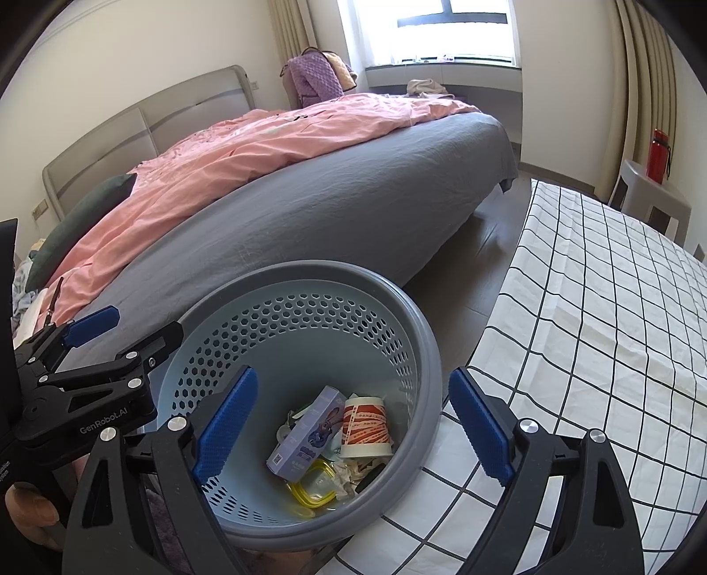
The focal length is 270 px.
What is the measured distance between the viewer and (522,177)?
1409 mm

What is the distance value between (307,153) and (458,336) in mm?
613

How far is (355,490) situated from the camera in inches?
11.19

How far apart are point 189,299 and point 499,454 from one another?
0.33 m

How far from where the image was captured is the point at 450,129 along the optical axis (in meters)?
0.60

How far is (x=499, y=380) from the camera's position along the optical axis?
164mm

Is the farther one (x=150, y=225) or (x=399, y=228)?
(x=399, y=228)

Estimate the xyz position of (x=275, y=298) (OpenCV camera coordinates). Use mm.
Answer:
(-88, 2, 298)

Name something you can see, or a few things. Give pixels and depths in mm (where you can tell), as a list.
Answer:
- black-and-white checked cloth (597, 310)
- yellow-rimmed lid (312, 489): 319 mm
- red bottle (659, 155)
- red-and-white paper cup (365, 425): 307 mm

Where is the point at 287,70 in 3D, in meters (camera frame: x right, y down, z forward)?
(-0.447, -1.516, 1.318)

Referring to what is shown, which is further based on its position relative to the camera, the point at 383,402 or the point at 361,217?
the point at 361,217

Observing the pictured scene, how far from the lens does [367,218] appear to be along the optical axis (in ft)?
1.44

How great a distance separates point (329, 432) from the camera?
0.34 metres

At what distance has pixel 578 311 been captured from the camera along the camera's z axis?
0.19 m

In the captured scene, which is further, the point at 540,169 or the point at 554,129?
the point at 540,169

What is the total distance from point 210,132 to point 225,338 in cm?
192.0

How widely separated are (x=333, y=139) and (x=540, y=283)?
18.47 inches

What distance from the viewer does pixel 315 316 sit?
12.38 inches
